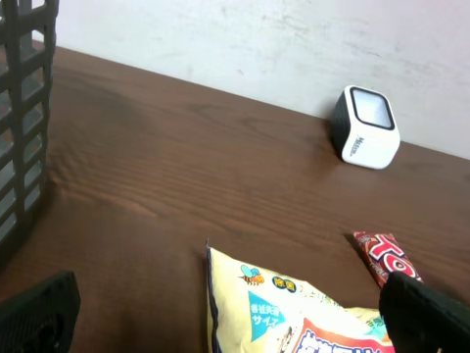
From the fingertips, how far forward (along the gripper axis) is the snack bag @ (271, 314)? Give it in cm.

7

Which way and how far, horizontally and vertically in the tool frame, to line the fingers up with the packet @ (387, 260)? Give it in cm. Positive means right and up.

(16, -15)

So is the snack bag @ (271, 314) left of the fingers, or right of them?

right

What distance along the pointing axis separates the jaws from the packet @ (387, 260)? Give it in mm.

181

